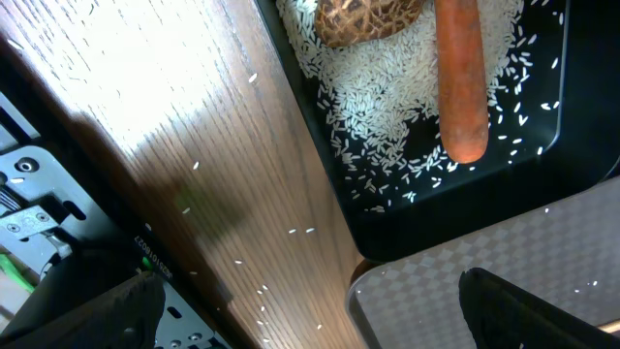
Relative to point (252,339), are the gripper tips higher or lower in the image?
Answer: Higher
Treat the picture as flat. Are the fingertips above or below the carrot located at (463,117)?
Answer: Below
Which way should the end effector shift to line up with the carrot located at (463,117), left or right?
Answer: Right
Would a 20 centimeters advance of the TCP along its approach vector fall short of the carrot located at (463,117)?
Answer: Nope
